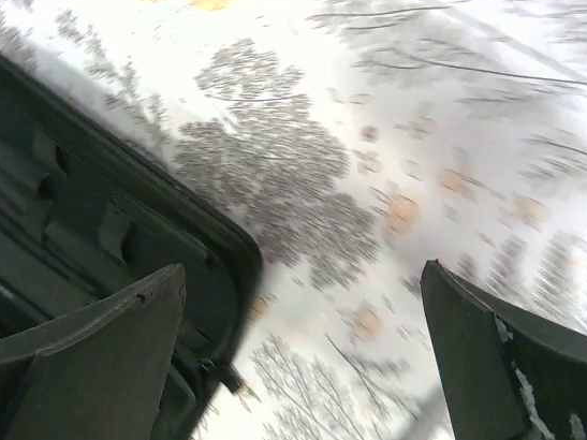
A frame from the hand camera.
camera to the case at pixel (72, 228) distance pls
Use mm.
258
The point at (244, 415) is how far from the camera in mm?
255
Order the point at (450, 52) and the point at (299, 151) by distance to the camera: which is closest?
point at (450, 52)
The point at (264, 171) is less than 98 mm from camera, true?
No.
depth of the point at (444, 304)
Use mm.
123
Report the depth value at the point at (399, 395). Use mm.
211
Determine whether the point at (167, 8) is positioned at a distance of less than 90 mm from the camera.
No.
